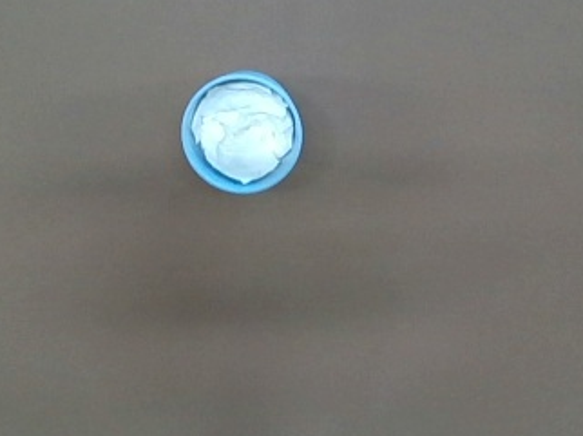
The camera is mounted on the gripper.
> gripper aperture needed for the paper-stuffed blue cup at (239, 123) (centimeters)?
Best guess: 8 cm.
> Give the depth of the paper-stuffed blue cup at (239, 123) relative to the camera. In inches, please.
Depth: 19 in.
